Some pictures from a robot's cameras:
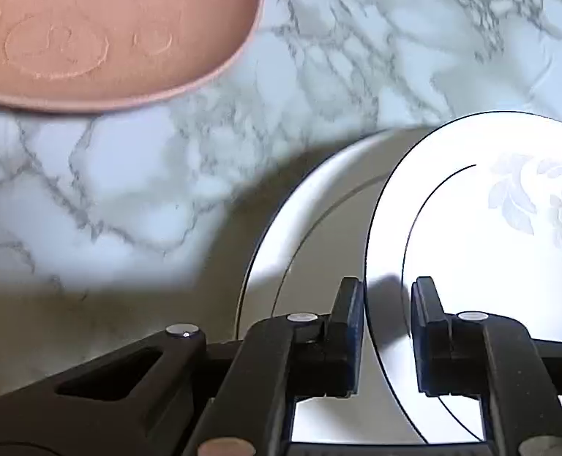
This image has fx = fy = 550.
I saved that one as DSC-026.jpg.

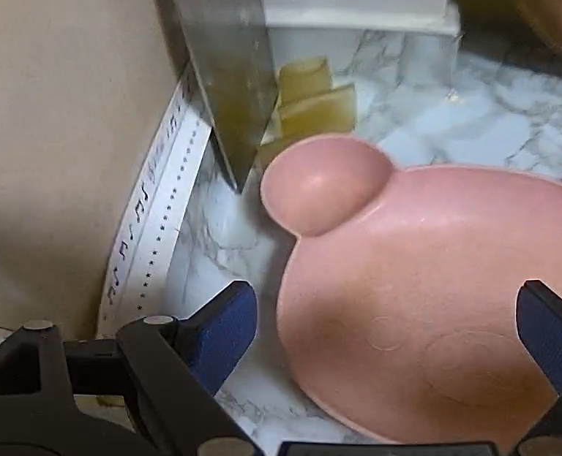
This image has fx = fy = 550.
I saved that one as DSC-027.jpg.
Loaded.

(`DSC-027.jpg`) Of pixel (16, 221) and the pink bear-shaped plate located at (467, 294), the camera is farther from the pink bear-shaped plate located at (467, 294).
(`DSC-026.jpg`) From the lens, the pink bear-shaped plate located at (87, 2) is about 25.4 centimeters away.
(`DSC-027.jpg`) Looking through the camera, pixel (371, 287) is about 28.1 centimeters away.
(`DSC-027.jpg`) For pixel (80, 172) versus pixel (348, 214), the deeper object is pixel (348, 214).
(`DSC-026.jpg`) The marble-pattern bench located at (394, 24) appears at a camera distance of 29.5 centimeters.
